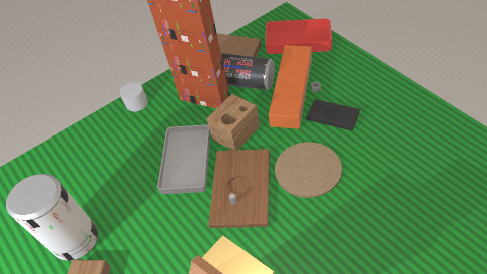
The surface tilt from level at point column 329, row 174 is 0 degrees.
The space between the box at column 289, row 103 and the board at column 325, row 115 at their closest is 0.4 inches.
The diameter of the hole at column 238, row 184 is 1.2 inches.
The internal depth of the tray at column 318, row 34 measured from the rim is 0.7 inches.
